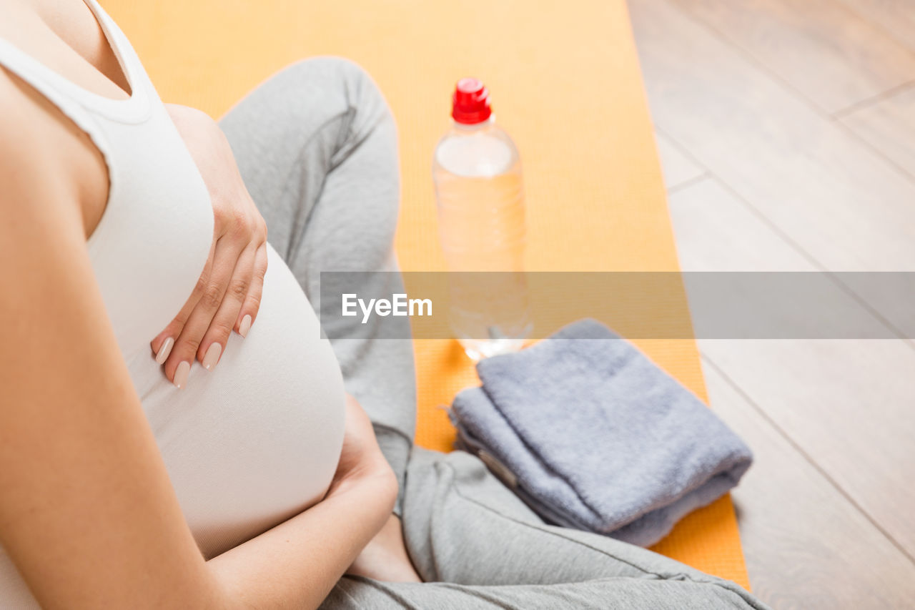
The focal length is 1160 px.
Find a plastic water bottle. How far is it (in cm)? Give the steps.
Position in the image: (481, 226)
Edge pixels: (467, 78), (492, 352)
Size in the image = √((492 − 467)² + (352 − 78)²) = 275 px
True size ≈ 25.3 cm
Depth = focal length × true size ÷ size in the image = 1160 × 25.3 ÷ 275 = 106.7 cm
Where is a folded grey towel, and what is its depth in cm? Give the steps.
Position in the image: (597, 435)
Edge pixels: (469, 388), (735, 485)
Size in the image = √((735 − 469)² + (485 − 388)²) = 283 px
True size ≈ 22.6 cm
Depth = focal length × true size ÷ size in the image = 1160 × 22.6 ÷ 283 = 92.6 cm
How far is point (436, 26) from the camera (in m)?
1.354
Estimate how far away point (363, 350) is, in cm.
92.9
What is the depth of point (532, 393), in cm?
95.1
